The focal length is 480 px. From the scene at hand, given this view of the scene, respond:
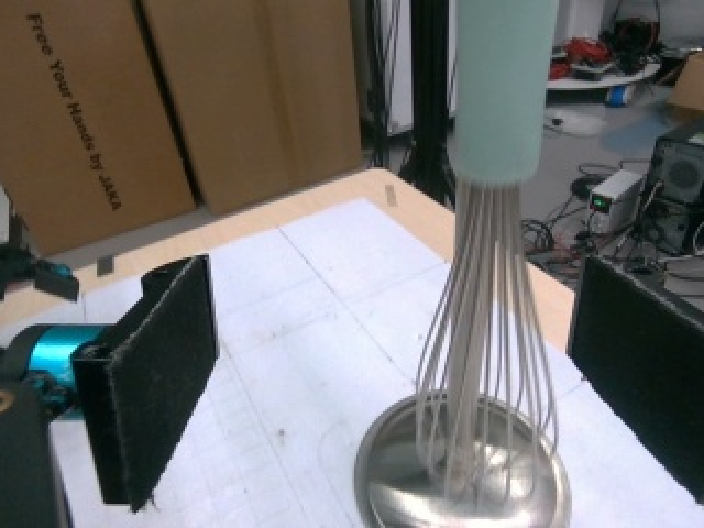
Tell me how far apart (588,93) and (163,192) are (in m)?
2.24

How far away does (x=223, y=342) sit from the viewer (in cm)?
47.0

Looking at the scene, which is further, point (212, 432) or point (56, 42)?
point (56, 42)

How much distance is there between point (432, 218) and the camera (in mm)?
611

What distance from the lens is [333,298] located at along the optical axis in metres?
0.50

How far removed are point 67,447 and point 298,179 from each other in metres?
1.78

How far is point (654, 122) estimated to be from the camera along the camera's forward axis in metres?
2.23

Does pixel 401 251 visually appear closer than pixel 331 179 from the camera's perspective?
Yes

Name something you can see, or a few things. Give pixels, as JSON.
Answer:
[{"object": "whisk", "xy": [482, 331]}]

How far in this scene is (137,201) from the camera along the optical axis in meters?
1.88

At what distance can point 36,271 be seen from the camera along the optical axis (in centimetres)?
42.2

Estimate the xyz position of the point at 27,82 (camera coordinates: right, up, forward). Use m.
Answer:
(-1.061, 0.594, 1.526)

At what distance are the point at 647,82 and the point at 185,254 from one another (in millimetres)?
2863

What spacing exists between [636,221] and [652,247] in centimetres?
9.3

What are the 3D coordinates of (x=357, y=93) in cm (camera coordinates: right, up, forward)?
(2.4, 79.3, 222.0)

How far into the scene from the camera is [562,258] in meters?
1.51

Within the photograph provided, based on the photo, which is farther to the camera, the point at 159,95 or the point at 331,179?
the point at 331,179

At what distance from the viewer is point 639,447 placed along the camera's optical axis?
344 millimetres
